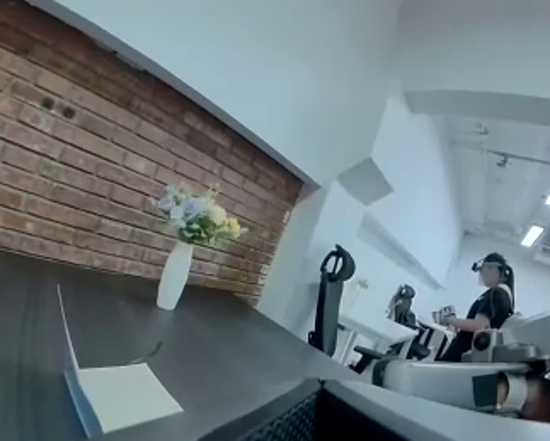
### Estimate the camera's range to the notebook at pixel 118,392. [centimeters]
32 centimetres

### What is the true 3D distance from the spot at 494,205 to the notebook at pixel 118,392 in centimeters?
475 centimetres

### I'd like the distance from the camera to the spot at 494,205. [centimeters]
325 centimetres

### Estimate depth: the spot at 326,40. [centimeters]
110 centimetres

### At what distance from the camera does the spot at 334,45 appear in centimeters?
114 centimetres

